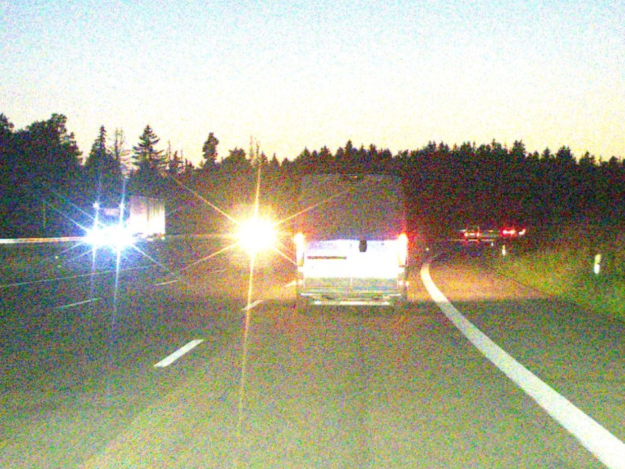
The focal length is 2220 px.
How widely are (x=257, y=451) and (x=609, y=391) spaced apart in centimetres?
682

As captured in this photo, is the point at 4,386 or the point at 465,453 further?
the point at 4,386

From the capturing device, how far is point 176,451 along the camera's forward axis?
50.3 feet

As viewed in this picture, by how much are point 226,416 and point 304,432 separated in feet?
4.52

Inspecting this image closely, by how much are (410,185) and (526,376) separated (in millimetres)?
14531

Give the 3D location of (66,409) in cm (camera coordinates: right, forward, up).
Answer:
(-207, 1872, -147)

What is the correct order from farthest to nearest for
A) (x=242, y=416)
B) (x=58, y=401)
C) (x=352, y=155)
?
(x=352, y=155), (x=58, y=401), (x=242, y=416)

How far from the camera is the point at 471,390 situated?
840 inches

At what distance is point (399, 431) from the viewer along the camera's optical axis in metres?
17.0

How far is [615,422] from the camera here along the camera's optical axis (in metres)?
18.2

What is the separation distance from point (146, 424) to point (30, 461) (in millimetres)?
2731

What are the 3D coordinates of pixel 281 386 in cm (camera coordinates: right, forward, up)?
(-30, 2176, -148)

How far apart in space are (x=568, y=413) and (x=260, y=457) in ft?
15.5

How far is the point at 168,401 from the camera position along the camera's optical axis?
19659mm

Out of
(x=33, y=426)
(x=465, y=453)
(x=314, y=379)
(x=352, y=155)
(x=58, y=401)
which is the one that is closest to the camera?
(x=465, y=453)

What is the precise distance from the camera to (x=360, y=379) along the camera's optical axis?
22.9 metres

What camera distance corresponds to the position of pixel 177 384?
21758mm

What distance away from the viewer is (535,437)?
54.9 feet

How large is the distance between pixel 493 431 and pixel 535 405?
246cm

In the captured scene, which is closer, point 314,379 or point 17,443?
point 17,443

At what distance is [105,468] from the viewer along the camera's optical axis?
46.5 feet

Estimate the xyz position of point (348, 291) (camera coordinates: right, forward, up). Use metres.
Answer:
(0.62, 37.91, -0.97)

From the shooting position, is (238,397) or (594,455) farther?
(238,397)
